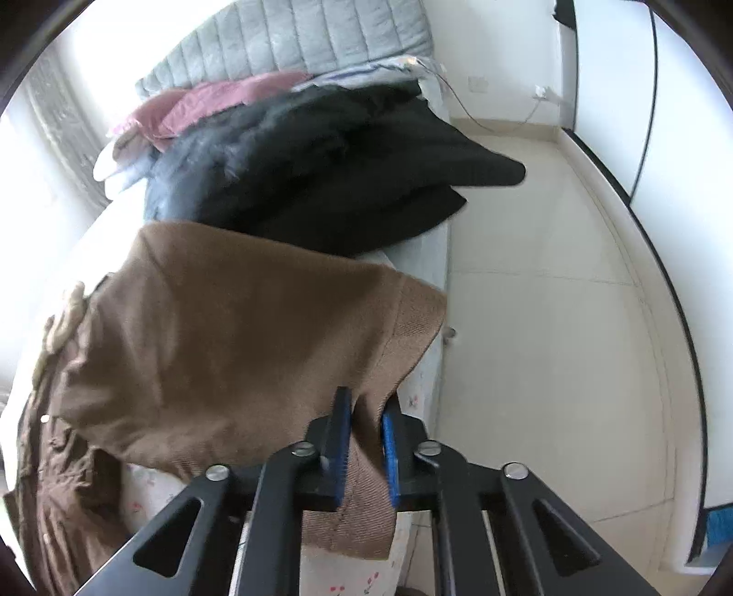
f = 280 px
Work out how far the point at (574, 376) is from the point at (538, 396). Use millimeters.

111 mm

Let me know the depth of the point at (144, 342). Use millimeters.

155 mm

Can you tell me which is farther away, the point at (155, 275) or the point at (491, 411)?

The point at (491, 411)

